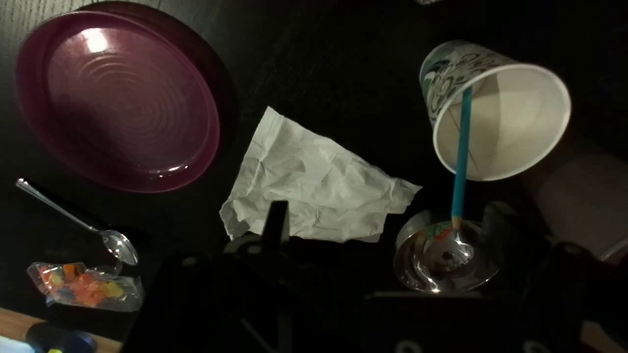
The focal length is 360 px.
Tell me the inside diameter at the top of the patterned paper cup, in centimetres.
7.7 cm.
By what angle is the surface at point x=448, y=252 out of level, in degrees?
51°.
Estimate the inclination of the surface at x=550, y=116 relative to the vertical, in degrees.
8°.
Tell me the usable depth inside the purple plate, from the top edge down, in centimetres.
1.8 cm.
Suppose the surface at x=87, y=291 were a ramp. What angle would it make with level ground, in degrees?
5°.
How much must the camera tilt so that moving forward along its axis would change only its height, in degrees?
35°.
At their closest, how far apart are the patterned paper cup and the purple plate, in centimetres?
18.6 cm.
